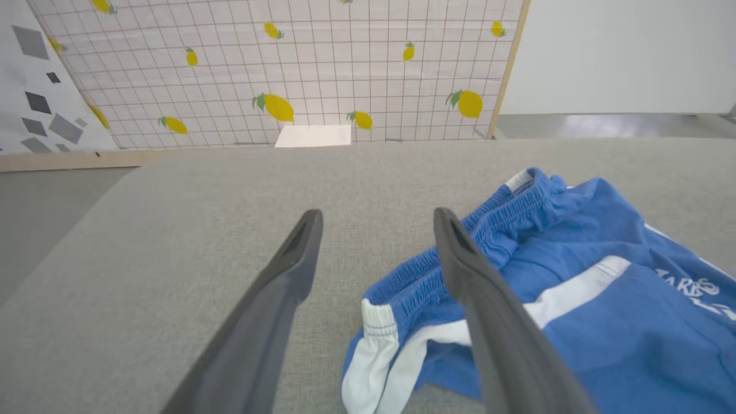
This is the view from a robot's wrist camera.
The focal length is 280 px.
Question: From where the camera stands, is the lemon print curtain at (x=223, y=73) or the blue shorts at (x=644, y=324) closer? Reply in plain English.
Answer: That would be the blue shorts.

